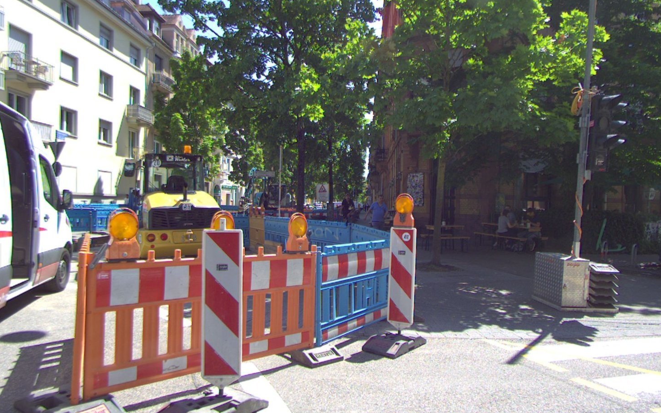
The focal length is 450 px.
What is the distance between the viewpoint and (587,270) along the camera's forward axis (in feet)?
23.2

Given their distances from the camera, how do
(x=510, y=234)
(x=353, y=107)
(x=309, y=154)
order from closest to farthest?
1. (x=353, y=107)
2. (x=510, y=234)
3. (x=309, y=154)

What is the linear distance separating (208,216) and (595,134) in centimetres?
706

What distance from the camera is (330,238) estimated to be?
9.41 m

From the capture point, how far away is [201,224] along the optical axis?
8.76m

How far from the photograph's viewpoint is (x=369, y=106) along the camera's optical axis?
1041 cm

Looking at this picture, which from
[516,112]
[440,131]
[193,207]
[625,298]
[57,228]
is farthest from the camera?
[440,131]

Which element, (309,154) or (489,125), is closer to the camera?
(489,125)

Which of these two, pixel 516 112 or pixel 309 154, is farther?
pixel 309 154

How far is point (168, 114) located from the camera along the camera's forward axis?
105ft

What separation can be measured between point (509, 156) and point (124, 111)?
28.1 m

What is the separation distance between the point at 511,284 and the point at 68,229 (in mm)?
7568

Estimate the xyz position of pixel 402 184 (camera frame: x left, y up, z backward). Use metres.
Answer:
(-3.77, 1.12, -23.72)

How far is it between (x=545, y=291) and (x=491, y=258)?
157 inches

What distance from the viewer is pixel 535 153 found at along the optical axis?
1566 cm

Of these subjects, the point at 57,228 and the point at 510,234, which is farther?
the point at 510,234

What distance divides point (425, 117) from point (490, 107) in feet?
4.46

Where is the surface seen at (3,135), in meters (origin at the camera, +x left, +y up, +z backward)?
(2.93, 0.61, -3.87)

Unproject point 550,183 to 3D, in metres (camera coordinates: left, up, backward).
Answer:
(-9.48, 0.96, -19.66)

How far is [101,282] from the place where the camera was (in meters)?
7.69

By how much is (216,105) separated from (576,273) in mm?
20601

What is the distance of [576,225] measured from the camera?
14.9 metres

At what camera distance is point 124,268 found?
365 inches
